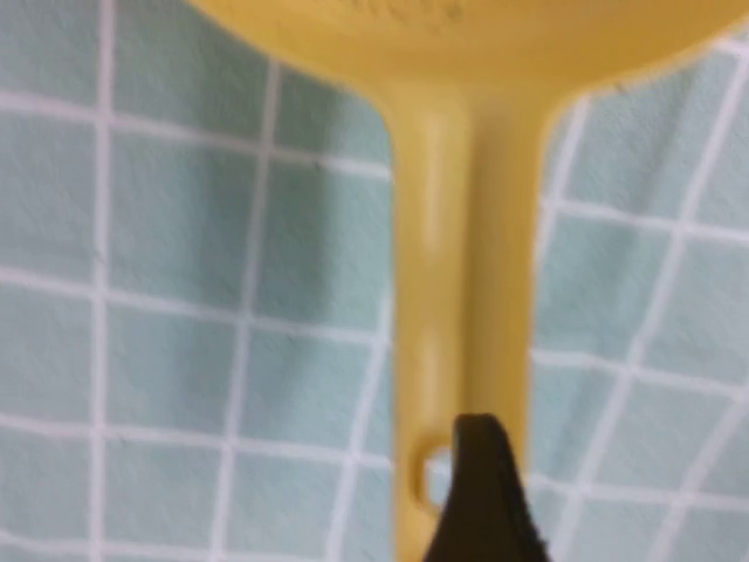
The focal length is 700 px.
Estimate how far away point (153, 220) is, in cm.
23.4
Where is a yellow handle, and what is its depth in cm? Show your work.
Pixel: (466, 151)
Edge pixels: (396, 326), (529, 322)
Span in pixels = √((529 − 396)² + (326 − 322)²) = 133 px
True span ≈ 3.8 cm
Distance from the camera = focal length × true span / span in pixels = 700 × 3.8 / 133 = 20.0 cm
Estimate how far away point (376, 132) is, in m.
0.224
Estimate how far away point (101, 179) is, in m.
0.229
